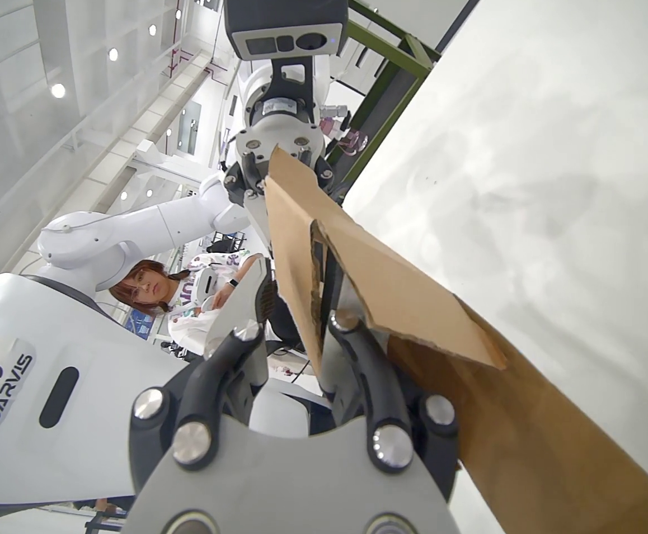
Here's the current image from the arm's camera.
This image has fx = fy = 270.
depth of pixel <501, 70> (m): 0.31
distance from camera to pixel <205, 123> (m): 5.29
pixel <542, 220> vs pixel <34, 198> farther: pixel <34, 198>
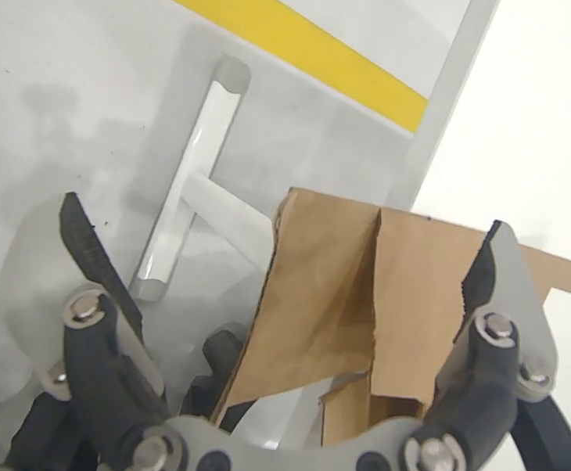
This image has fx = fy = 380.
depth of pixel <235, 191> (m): 0.78
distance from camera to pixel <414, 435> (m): 0.06
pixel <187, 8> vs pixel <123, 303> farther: pixel <187, 8>
